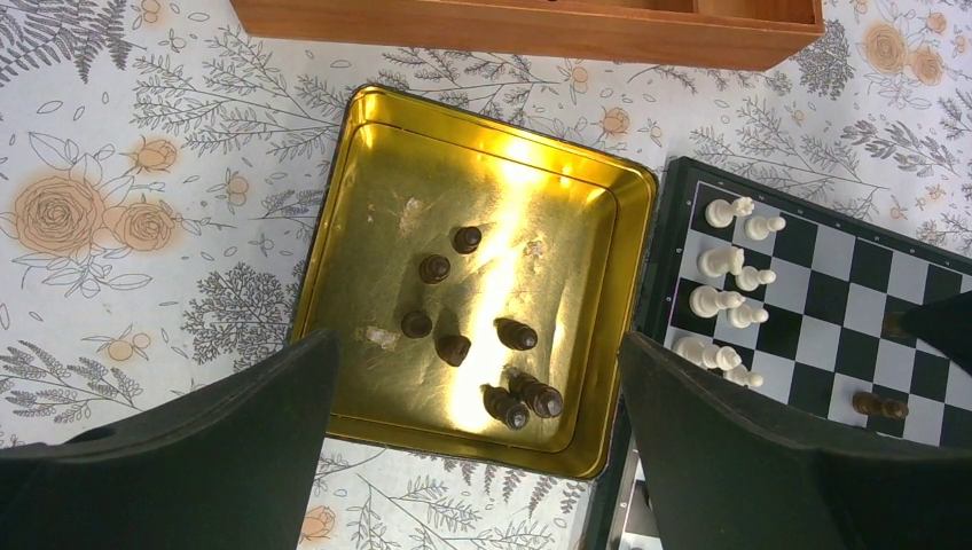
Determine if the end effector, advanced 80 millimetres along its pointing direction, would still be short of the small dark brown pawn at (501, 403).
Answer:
no
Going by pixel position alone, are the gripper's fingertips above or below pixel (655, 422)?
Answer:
above
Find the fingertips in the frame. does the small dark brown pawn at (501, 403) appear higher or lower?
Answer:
lower
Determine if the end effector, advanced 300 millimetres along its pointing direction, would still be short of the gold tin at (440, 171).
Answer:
no
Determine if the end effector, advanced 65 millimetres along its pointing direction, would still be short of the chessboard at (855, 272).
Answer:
yes
